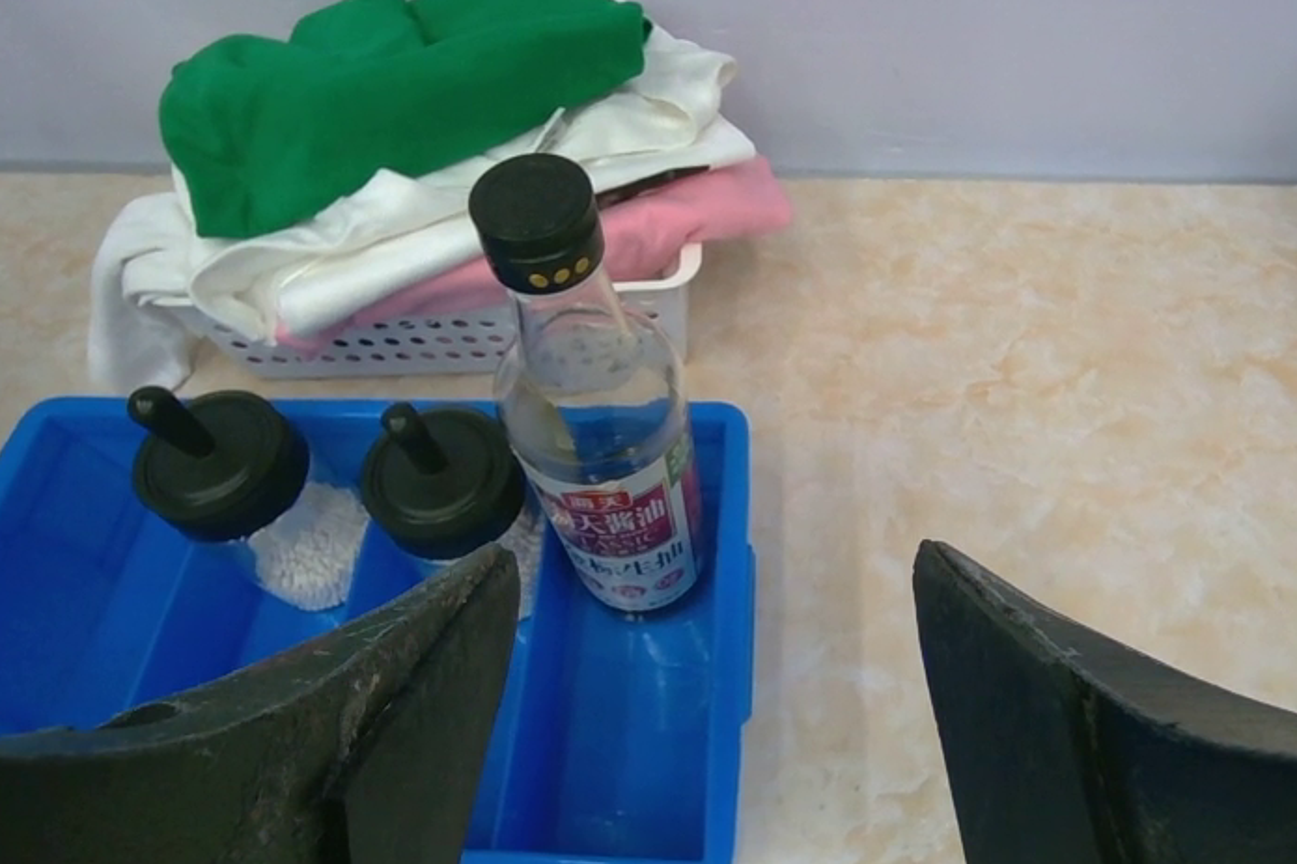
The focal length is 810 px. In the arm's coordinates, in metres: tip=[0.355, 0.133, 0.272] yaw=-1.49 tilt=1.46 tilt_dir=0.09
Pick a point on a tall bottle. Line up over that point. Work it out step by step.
Tall bottle: at (590, 396)
Spot straight below the gripper: (746, 768)
Gap right in the picture ≈ -0.045 m
Gap up in the picture ≈ 0.088 m
Picture right, in the arm's axes = (cos(yaw), sin(yaw)) = (cos(-1.49), sin(-1.49)) = (0.081, -0.997)
Picture up, in the arm's axes = (-sin(yaw), cos(yaw)) = (0.997, 0.081)
Move = gap right * picture right + gap up * picture up = -0.045 * (0.081, -0.997) + 0.088 * (0.997, 0.081) = (0.084, 0.052) m
Target = tip + move = (0.355, 0.133) + (0.084, 0.052) = (0.439, 0.185) m
Distance to move = sqrt(0.084^2 + 0.052^2) = 0.099 m
Already lined up (within 0.02 m)? 0.099 >= 0.02, so no
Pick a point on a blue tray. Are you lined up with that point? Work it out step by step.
Blue tray: at (81, 637)
Spot straight below the gripper: (746, 768)
Gap right in the picture ≈ -0.337 m
Gap up in the picture ≈ 0.079 m
Picture right, in the arm's axes = (cos(yaw), sin(yaw)) = (cos(-1.49), sin(-1.49)) = (0.081, -0.997)
Picture up, in the arm's axes = (-sin(yaw), cos(yaw)) = (0.997, 0.081)
Move = gap right * picture right + gap up * picture up = -0.337 * (0.081, -0.997) + 0.079 * (0.997, 0.081) = (0.051, 0.342) m
Target = tip + move = (0.355, 0.133) + (0.051, 0.342) = (0.406, 0.475) m
Distance to move = sqrt(0.051^2 + 0.342^2) = 0.346 m
Lined up (within 0.02 m)? 0.346 >= 0.02, so no
